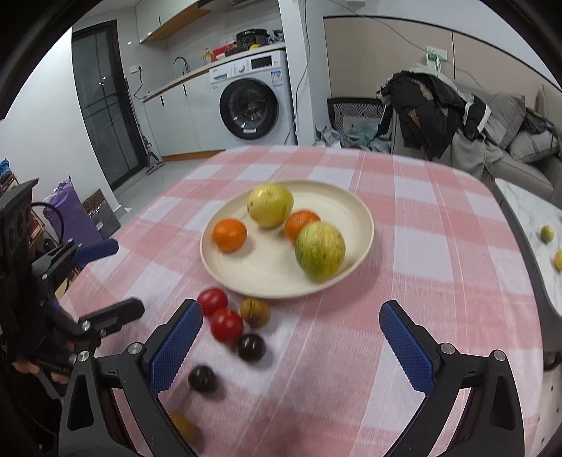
Relative to pixel (156, 322), how far back does pixel (242, 111) sit (cm)? Number only.

123.0

Could you estimate how far pixel (463, 319) is from the camera (cm)? Number only.

14.8

Is pixel (142, 243) nearer the camera than pixel (349, 85) is? Yes or no?

yes

distance camera pixel (285, 243)
Report lengths in cm. Number only.

25.1

Could you tell me how far apart pixel (371, 142) and pixel (349, 85) really are (cm)? Number only.

55.5

Check whether the distance from the camera to pixel (371, 142) exceeds 400cm. Yes or no?

no

